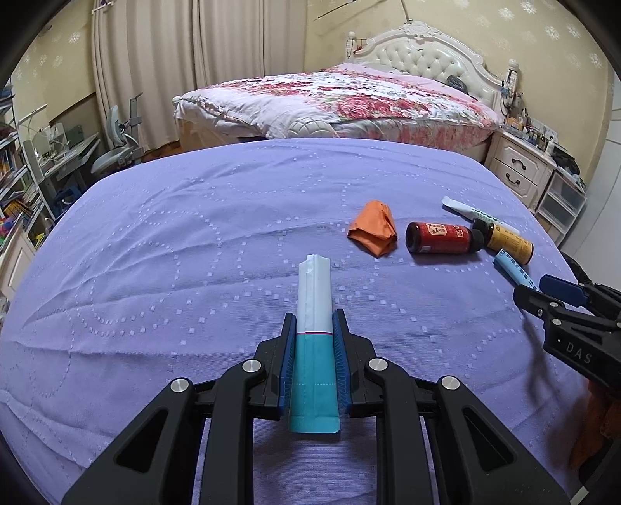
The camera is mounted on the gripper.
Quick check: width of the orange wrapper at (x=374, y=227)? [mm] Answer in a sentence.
The orange wrapper at (x=374, y=227) measures 38 millimeters across.
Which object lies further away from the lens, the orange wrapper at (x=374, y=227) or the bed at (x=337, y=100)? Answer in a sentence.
Of the orange wrapper at (x=374, y=227) and the bed at (x=337, y=100), the one with the larger depth is the bed.
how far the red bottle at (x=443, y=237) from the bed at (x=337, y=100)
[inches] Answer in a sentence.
The actual distance between the red bottle at (x=443, y=237) and the bed at (x=337, y=100) is close to 20.8 inches.
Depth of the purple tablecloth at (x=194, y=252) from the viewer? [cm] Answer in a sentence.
Measured from the camera, the purple tablecloth at (x=194, y=252) is 17.5 centimeters away.
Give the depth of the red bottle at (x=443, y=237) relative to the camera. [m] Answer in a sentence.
The red bottle at (x=443, y=237) appears at a camera distance of 0.162 meters.
